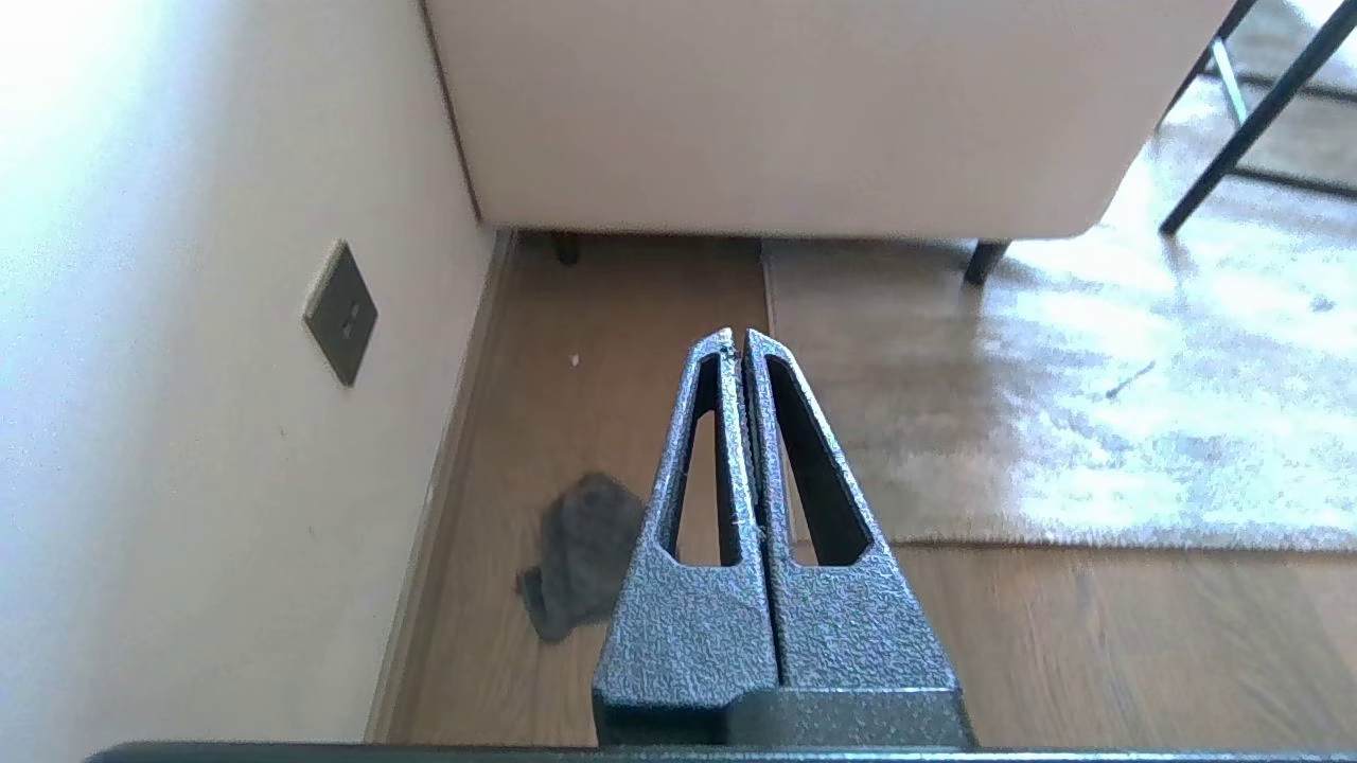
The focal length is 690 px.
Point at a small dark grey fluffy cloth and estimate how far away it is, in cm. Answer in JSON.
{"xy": [596, 515], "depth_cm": 83.4}
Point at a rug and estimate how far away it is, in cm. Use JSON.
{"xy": [1105, 404], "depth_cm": 95.0}
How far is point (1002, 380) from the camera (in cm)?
96.9
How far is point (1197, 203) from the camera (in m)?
1.133
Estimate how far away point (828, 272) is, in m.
1.090
